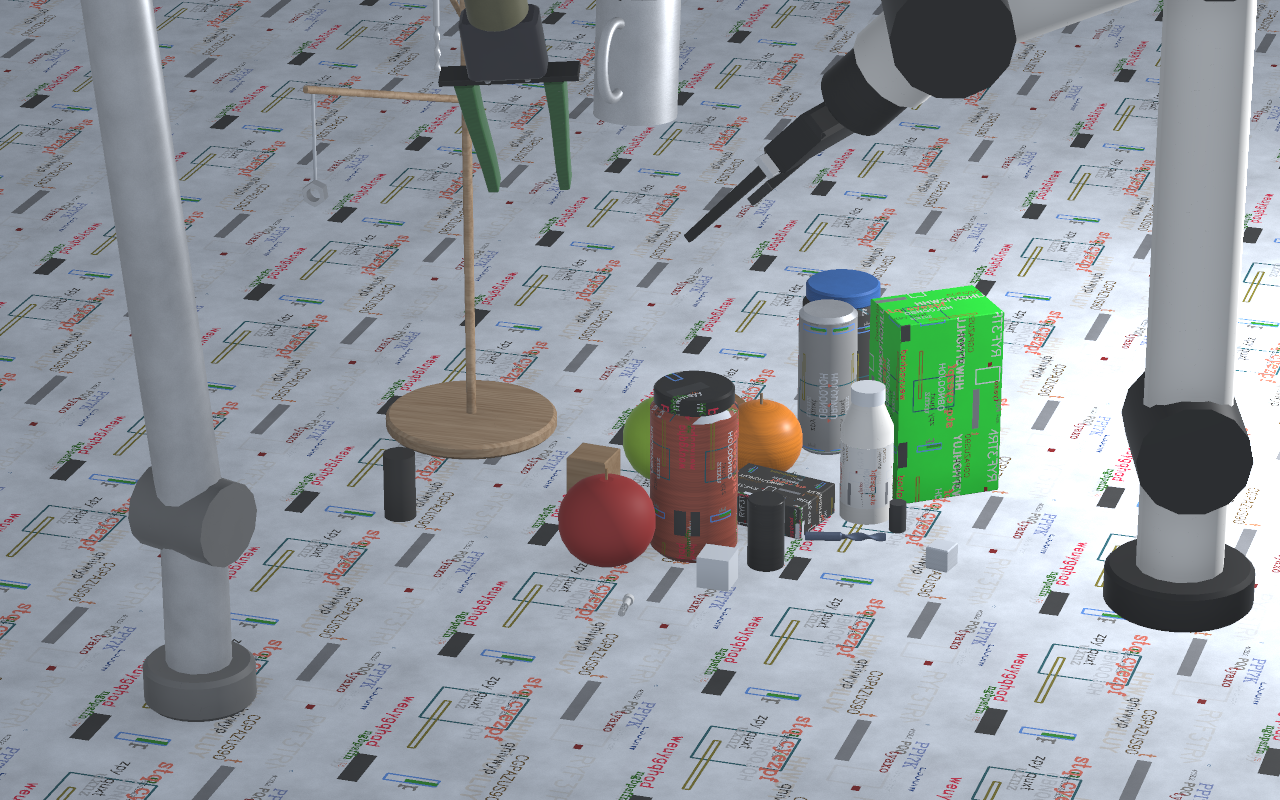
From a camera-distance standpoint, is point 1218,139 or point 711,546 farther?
point 711,546

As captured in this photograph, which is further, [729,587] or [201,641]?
[729,587]

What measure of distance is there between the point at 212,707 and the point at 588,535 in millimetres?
397

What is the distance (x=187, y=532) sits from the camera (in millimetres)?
3450

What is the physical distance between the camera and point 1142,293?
14.312 feet

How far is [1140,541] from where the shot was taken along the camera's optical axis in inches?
145.15

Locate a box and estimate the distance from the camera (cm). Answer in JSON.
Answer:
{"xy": [940, 389], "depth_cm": 386.8}

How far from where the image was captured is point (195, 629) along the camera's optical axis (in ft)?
11.485

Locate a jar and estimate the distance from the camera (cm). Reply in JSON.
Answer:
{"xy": [693, 463], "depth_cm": 374.6}

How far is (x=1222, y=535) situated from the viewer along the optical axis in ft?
12.056

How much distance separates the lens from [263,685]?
3.575 metres

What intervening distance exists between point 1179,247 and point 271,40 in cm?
177.6

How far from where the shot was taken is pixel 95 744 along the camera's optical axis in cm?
348.1

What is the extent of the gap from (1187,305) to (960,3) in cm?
38.7

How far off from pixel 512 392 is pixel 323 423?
178mm

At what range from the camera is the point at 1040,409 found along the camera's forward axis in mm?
4096

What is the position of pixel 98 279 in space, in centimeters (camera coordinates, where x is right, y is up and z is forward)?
(-54.0, 12.0, 439.7)

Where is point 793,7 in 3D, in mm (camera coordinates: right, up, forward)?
(181, 463, 5197)
